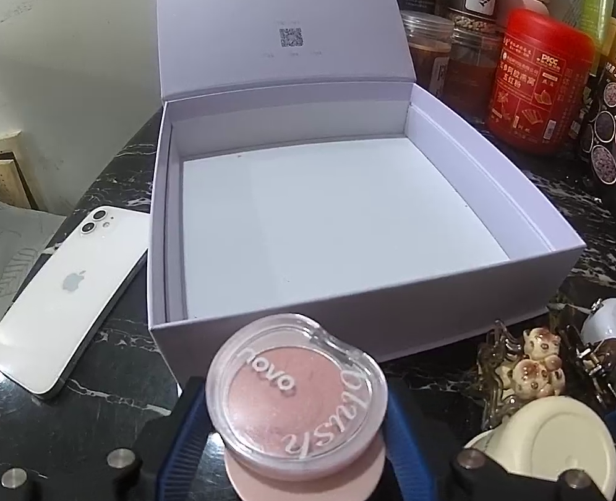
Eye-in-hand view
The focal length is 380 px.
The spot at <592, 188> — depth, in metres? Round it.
0.33 m

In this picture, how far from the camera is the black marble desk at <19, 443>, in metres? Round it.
0.14 m

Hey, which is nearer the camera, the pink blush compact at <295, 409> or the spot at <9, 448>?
the pink blush compact at <295, 409>

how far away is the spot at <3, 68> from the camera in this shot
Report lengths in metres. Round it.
0.51 m

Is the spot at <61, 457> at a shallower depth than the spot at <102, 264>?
yes

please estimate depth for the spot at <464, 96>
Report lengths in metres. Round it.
0.38 m

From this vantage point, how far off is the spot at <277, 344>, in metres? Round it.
0.12 m

